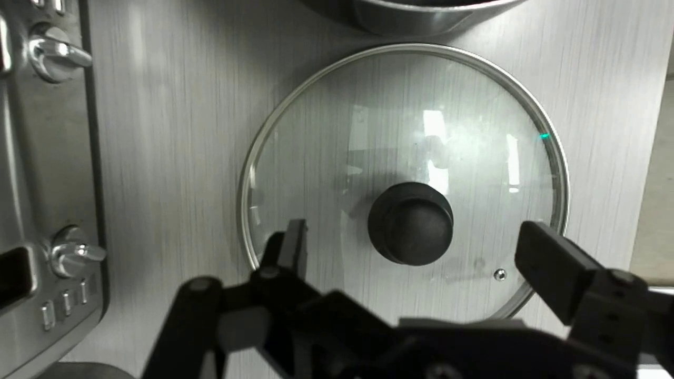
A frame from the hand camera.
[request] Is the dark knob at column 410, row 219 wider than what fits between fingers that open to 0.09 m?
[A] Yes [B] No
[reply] B
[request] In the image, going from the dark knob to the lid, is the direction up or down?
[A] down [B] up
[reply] B
